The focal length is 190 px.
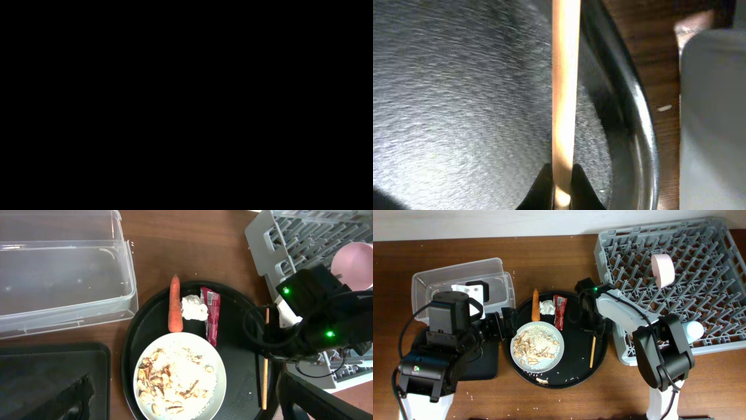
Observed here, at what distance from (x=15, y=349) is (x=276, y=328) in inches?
18.56

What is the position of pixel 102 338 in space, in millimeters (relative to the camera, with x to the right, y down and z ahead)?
(-165, 45, 370)

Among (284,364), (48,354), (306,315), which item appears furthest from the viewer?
(284,364)

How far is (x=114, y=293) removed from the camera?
0.401 metres

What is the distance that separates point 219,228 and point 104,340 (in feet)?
1.420

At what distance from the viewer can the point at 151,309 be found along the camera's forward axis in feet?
1.346

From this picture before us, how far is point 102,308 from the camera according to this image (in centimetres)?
32.7

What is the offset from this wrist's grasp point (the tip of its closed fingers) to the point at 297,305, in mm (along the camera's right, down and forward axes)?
(169, -48, 191)

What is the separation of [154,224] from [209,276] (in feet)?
0.642

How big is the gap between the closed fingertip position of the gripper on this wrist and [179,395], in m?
0.295

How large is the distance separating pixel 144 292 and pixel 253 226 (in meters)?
0.371

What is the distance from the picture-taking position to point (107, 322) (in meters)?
0.380

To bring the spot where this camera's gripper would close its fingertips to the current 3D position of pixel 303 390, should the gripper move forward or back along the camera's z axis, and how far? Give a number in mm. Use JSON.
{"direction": "back", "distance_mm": 20}

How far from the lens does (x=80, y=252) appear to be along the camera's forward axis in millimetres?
406

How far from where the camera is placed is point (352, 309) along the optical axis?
22.7 cm

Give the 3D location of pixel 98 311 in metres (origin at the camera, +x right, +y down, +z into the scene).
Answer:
(-0.159, -0.007, 0.338)

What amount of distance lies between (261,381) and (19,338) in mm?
493

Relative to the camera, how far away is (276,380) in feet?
1.464

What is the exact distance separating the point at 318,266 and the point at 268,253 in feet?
0.796

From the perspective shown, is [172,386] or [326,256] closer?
[172,386]

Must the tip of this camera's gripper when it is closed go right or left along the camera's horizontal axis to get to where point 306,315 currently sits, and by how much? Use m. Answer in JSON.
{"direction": "right", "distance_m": 0.179}

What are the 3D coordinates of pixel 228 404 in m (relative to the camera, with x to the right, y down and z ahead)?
(0.087, 0.189, 0.398)

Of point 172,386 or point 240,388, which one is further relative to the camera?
point 240,388

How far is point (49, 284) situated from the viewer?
1.216 feet

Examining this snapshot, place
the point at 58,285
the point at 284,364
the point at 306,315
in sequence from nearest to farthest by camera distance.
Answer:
1. the point at 306,315
2. the point at 58,285
3. the point at 284,364

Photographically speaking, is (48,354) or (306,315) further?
(48,354)

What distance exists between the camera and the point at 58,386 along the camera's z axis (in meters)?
0.324
